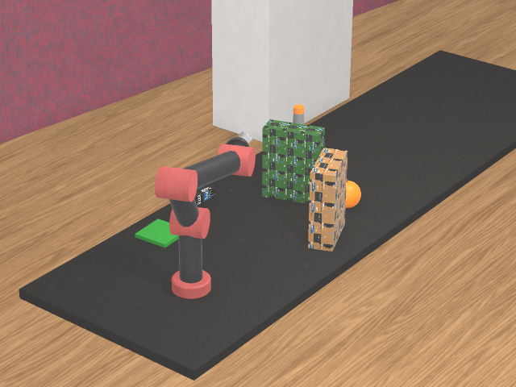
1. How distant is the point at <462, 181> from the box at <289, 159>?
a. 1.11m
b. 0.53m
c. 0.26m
b
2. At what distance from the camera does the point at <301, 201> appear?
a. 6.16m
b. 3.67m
b
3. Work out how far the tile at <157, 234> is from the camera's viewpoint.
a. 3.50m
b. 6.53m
a
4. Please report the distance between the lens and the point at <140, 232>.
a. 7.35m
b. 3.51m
b
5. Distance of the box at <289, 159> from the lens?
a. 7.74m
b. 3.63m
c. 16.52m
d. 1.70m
b
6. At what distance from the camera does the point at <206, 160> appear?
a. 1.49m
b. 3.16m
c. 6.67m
b
